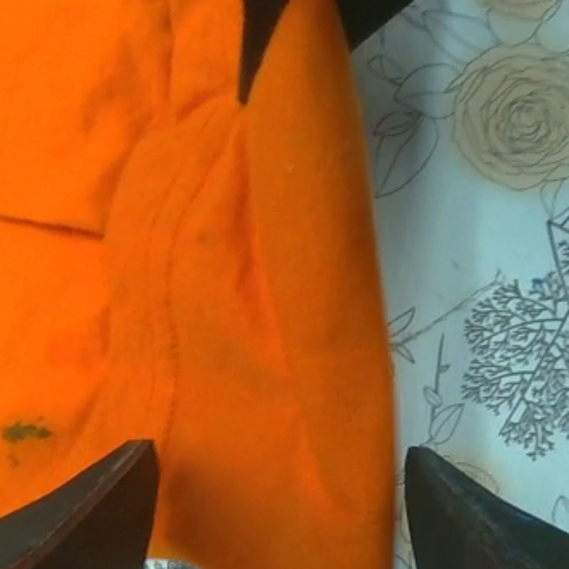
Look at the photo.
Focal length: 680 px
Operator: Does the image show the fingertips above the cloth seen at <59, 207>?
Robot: no
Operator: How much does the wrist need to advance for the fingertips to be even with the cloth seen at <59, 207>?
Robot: 6.8 cm
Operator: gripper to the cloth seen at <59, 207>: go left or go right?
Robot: left
